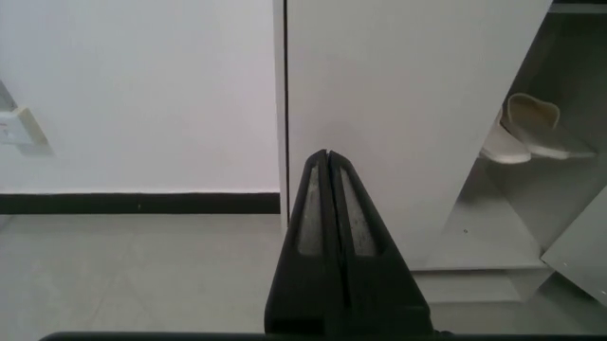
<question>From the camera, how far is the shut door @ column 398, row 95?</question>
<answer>337 millimeters.</answer>
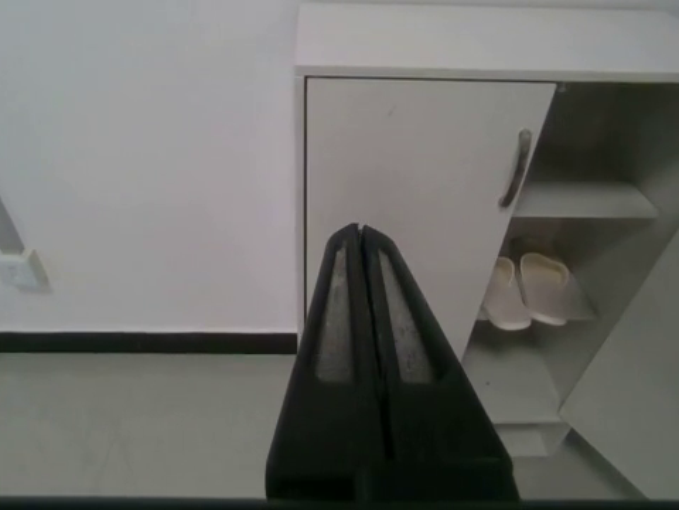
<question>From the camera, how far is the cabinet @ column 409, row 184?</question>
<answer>519 millimeters.</answer>
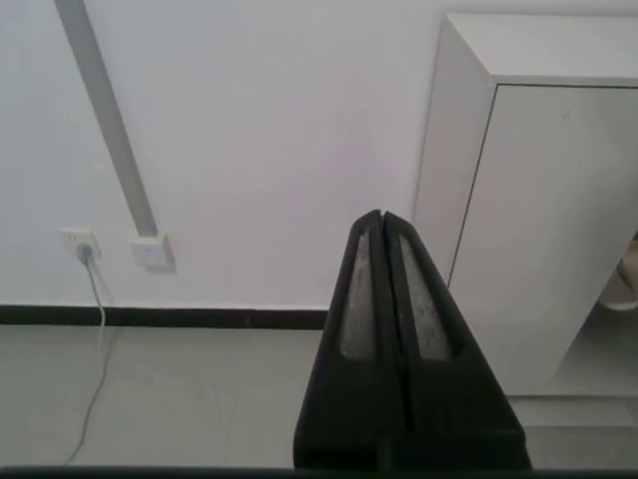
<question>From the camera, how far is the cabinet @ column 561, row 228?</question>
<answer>570 millimeters.</answer>
